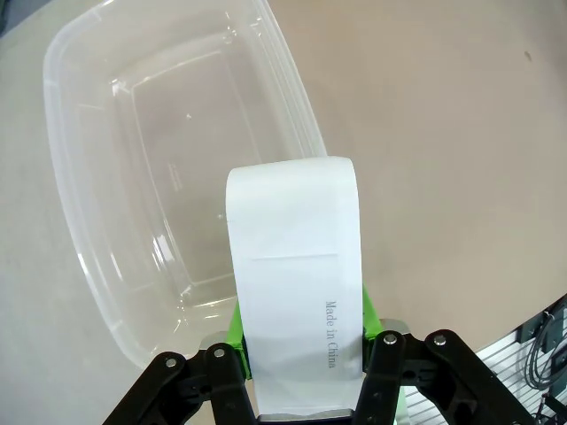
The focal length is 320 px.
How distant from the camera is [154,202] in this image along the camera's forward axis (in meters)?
0.328

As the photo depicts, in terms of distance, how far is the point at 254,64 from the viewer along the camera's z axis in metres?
0.318

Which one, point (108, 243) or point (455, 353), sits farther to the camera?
point (108, 243)

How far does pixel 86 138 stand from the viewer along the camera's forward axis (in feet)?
0.869

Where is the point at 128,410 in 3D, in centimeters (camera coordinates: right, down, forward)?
(-4.7, 5.9, 7.7)

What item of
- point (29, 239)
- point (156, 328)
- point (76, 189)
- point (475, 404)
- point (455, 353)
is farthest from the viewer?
point (29, 239)

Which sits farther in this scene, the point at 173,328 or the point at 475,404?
the point at 173,328

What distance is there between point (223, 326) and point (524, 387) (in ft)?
2.305

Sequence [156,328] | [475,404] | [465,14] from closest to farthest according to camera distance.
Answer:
[475,404]
[156,328]
[465,14]

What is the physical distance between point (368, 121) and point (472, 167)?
0.454 feet

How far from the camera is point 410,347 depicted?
10.2cm

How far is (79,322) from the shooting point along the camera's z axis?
13.47 inches

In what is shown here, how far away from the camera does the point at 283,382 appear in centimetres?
11.8

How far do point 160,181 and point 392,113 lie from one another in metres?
0.261

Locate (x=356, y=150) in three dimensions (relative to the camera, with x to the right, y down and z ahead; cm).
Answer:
(7.8, -6.9, 32.6)

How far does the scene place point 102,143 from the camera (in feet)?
0.954

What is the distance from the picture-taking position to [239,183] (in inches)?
4.20

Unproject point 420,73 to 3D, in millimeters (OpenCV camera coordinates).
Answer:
(158, -165, 319)

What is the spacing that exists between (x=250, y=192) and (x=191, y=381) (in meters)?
0.069

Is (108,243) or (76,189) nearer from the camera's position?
(76,189)

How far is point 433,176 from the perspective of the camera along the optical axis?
1.078 ft

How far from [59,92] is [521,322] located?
0.616 m

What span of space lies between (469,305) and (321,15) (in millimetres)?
389
